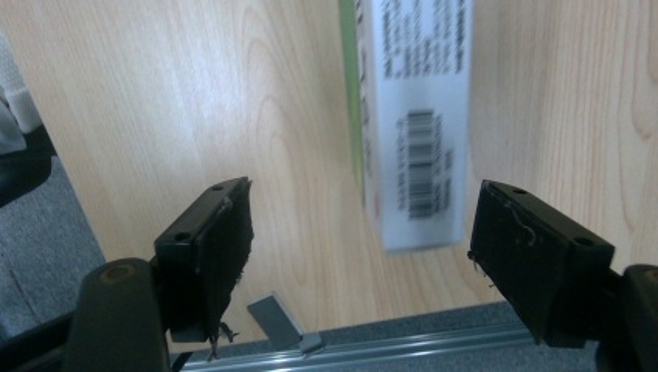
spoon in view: N
depth reading for pixel (365, 247): 23 cm
the carton at (415, 117) z-depth: 10 cm
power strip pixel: no power strip in this image
